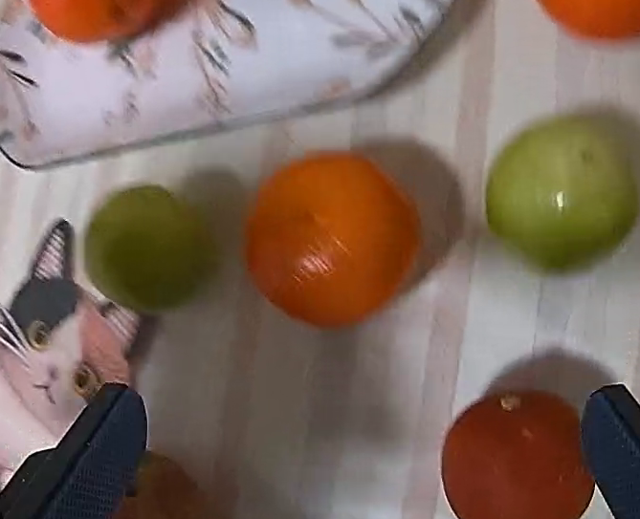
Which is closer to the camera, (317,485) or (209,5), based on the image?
(317,485)

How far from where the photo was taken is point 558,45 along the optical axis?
0.738 ft

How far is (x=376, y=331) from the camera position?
0.777 feet

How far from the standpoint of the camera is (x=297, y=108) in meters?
0.231

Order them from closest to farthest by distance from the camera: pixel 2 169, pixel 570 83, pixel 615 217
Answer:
pixel 615 217
pixel 570 83
pixel 2 169

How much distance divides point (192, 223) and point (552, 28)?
6.86 inches

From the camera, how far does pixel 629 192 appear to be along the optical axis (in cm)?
16.7

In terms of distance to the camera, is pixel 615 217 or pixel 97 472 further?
pixel 615 217

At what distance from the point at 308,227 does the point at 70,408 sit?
175mm

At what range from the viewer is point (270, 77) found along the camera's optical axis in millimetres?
257

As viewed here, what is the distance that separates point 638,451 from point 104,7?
0.868ft

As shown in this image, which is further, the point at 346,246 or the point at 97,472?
the point at 346,246

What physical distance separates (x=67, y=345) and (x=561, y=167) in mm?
248

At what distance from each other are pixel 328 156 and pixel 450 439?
0.108m

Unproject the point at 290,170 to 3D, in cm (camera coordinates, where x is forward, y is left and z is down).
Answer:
(21.1, 1.1, -3.2)

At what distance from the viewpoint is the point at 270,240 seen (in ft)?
0.678

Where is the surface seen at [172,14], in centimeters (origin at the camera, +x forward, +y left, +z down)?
(28.3, 7.8, -12.6)

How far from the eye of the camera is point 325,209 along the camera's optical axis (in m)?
0.199

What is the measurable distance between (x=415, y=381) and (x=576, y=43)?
0.157 meters

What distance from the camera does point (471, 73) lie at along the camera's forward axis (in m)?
0.236

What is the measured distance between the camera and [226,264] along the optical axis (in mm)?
262

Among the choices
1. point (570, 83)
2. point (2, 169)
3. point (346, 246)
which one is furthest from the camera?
point (2, 169)

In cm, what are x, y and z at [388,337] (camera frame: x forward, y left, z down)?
(23.5, -2.7, 3.1)
